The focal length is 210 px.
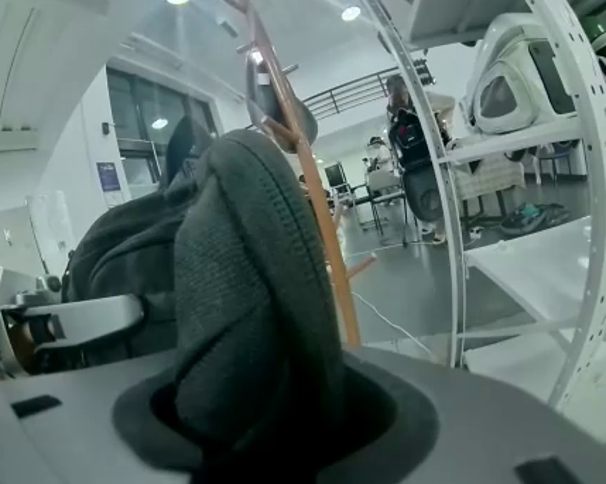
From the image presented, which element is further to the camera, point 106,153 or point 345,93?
point 345,93

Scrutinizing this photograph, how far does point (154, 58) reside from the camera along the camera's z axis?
2.95 meters

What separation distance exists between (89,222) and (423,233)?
4.06 m

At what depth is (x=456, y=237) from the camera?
0.69m

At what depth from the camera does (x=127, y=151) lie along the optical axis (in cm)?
276.3

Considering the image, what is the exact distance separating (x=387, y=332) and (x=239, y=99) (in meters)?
7.86

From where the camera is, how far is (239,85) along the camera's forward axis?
18.094ft

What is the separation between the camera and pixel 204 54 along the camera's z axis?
12.075ft

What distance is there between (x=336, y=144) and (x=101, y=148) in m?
5.49

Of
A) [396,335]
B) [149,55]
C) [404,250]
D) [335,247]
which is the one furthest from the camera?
[149,55]

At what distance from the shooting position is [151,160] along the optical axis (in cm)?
334.5

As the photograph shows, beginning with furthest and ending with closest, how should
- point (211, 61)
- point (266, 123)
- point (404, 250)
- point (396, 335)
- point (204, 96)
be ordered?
1. point (204, 96)
2. point (211, 61)
3. point (404, 250)
4. point (396, 335)
5. point (266, 123)

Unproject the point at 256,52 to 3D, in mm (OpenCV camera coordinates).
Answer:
(-97, -450, 394)

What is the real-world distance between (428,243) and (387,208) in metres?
1.76

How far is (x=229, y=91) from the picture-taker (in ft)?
18.24

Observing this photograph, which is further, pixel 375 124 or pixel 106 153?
pixel 375 124

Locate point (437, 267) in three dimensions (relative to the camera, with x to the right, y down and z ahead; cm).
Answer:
(99.0, 18.8, 146.5)

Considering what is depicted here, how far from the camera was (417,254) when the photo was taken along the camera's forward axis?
5.843 feet

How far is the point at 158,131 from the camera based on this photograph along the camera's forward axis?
11.636 ft

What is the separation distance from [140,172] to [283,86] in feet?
13.48

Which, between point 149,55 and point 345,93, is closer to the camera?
point 149,55

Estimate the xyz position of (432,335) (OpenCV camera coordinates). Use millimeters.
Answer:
(606, 426, 885)

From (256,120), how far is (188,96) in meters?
6.19
